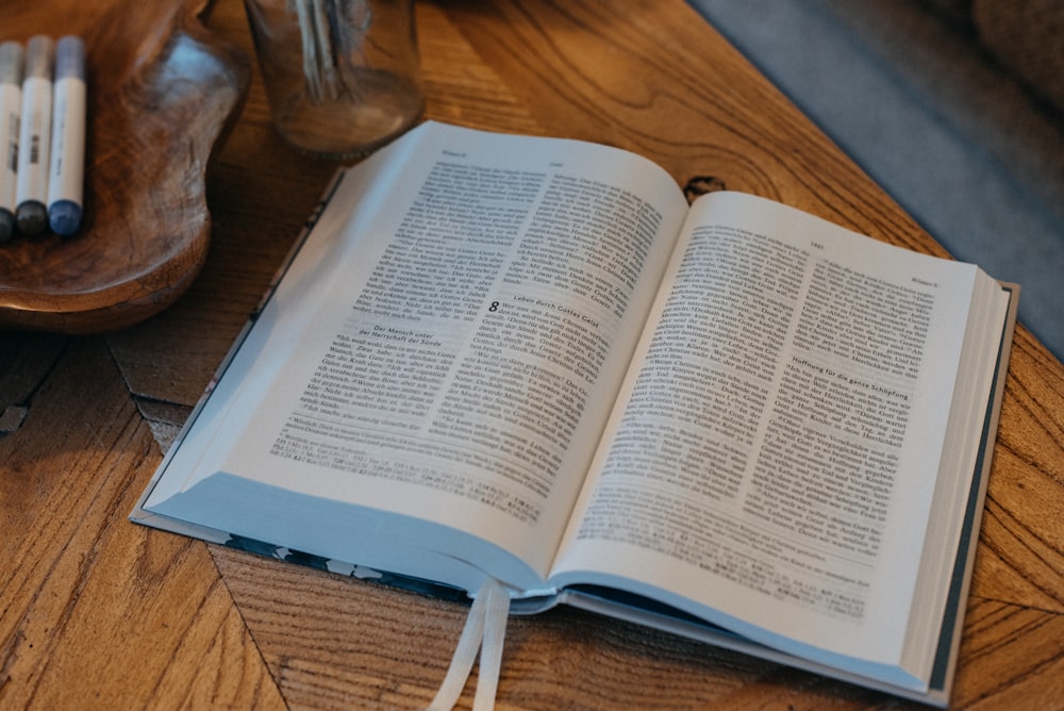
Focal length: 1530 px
[request] Work out how far the white marker pen at pixel [34, 137] is from the left page at pixel [436, 361]. Measure in inches. A rough figure will do. Just the number.
[reply] 8
[request] How far into the scene is the white marker pen at pixel [34, 137], counting from the camera? Measure in inches. A rough figure will do. Just the number.
[reply] 26
[request] From the camera, how far is the right page at pixel [795, 440]? Measure in inches. A rough figure will do. Just the number.
[reply] 22
[request] Quick check: how far is the right page at pixel [795, 440] from the marker pen at pixel [67, 137]? Measure in inches. A rough figure will do. Just the number.
[reply] 13
[request] I need to know: is the spot at pixel [33, 462] over 10 in from the camera?
[reply] Yep.
[request] What is the true 3D distance from the spot at pixel [33, 462] to the open book at pixel [611, 403]? Measure in inches. A rough figure will do. Just the number.
[reply] 9
[request] How far apart are the spot at pixel [679, 412] and the spot at pixel [824, 536] in real space, point to point? Measure in inches. A rough figure will do. Just the number.
[reply] 3
[request] Next: the marker pen at pixel [67, 137] or the spot at pixel [679, 412], which is closer to the camera?
[reply] spot at pixel [679, 412]
